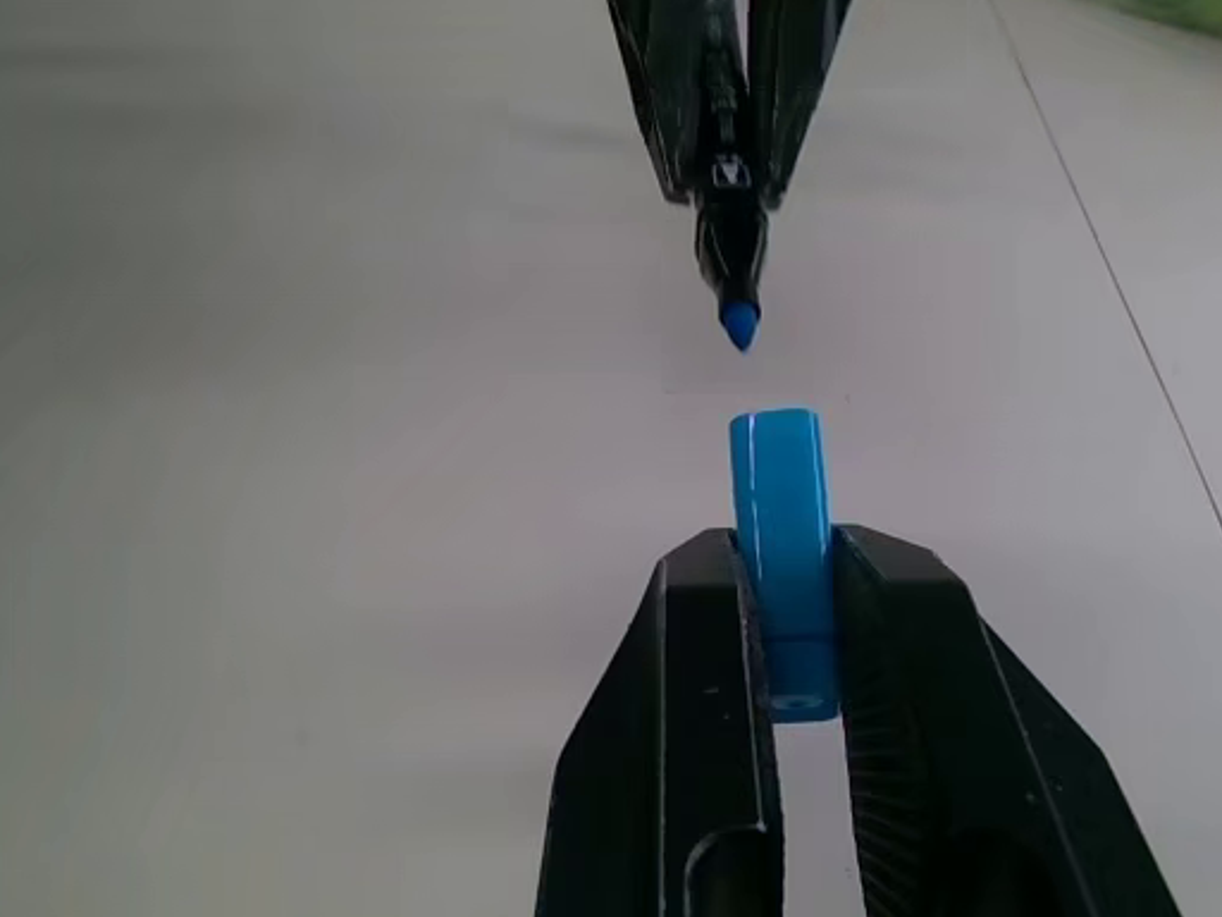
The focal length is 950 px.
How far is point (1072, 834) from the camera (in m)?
0.061
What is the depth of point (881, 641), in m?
0.074
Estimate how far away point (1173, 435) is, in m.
0.314
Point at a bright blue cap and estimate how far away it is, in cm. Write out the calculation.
Location: (779, 497)
Endpoints: (772, 412), (804, 723)
Span in pixels = sqrt((804 - 772)^2 + (723 - 412)^2) = 313 px
Real span: about 3.2 cm
Depth = focal length * real span / span in pixels = 950 * 3.2 / 313 = 9.7 cm
